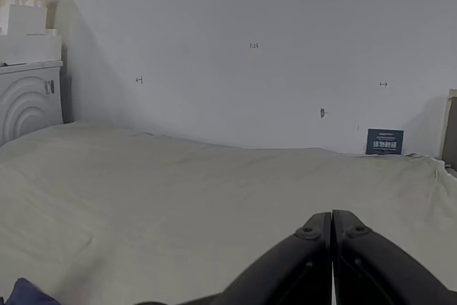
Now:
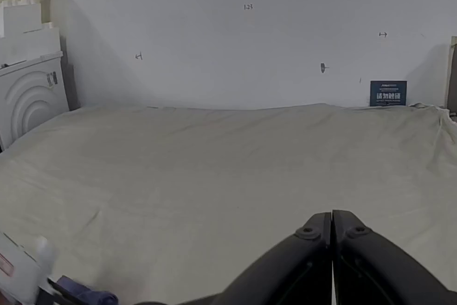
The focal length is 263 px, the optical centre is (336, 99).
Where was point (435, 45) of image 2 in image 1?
[433, 97]
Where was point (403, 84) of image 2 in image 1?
[400, 133]
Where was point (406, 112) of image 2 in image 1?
[402, 161]
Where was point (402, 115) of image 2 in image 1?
[399, 164]
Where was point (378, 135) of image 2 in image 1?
[375, 185]
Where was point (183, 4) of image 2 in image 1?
[189, 34]
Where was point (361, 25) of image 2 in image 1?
[362, 74]
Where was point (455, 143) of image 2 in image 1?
[450, 195]
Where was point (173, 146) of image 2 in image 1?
[170, 179]
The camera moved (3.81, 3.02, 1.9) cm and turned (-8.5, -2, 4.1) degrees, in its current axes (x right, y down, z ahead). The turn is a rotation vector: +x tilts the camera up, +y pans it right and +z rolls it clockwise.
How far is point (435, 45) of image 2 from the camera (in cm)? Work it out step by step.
Match in image 1: (433, 97)
Lens distortion: too large to triangulate
Estimated depth ≈ 117.8 cm
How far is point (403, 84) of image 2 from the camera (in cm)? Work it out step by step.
Match in image 1: (400, 133)
Lens distortion: small
Corrected for the turn = (400, 133) rotated by (8.5, 2, -4.1) degrees = (410, 89)
Disparity in x = 410 - 403 = 7 px, too small to triangulate
Estimated depth ≈ 122.3 cm
